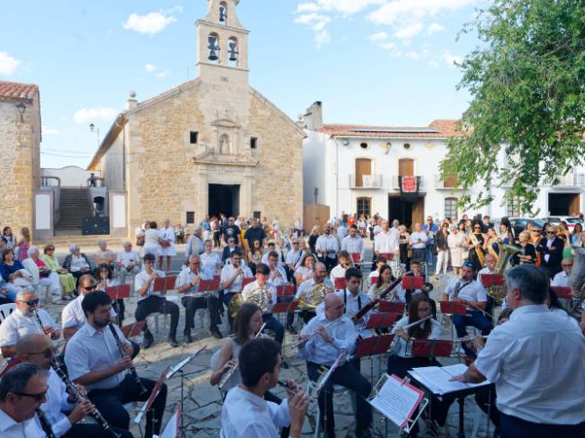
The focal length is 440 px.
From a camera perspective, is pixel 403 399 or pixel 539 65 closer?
pixel 403 399

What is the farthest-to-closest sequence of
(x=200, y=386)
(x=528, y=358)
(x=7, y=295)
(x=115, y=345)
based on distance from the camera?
(x=7, y=295), (x=200, y=386), (x=115, y=345), (x=528, y=358)

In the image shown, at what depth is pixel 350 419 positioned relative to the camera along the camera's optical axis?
4657mm

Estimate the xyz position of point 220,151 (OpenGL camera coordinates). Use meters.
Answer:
(-3.73, 3.49, -22.89)

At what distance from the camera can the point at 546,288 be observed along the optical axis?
266 centimetres

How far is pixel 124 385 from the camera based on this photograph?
13.3ft

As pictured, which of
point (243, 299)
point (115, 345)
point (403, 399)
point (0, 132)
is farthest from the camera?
point (0, 132)

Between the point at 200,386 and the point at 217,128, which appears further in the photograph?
the point at 217,128

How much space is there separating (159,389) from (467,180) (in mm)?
8146

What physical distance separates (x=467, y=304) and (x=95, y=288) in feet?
16.7

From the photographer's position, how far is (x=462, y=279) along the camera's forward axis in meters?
6.80

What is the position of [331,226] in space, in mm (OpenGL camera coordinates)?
(1085, -207, -12490)

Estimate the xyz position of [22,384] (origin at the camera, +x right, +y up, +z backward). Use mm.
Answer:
(-1469, -898, -2385)

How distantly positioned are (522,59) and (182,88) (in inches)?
662

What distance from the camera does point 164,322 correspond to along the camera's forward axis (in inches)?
317

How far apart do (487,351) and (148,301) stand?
573 centimetres

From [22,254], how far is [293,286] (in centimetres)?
676

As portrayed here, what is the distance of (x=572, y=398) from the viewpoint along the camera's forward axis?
260 cm

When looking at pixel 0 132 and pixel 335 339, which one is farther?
pixel 0 132

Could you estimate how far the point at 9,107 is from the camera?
56.6 feet

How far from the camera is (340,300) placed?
4634 mm

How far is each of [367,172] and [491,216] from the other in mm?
8484

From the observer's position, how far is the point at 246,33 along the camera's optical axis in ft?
75.1
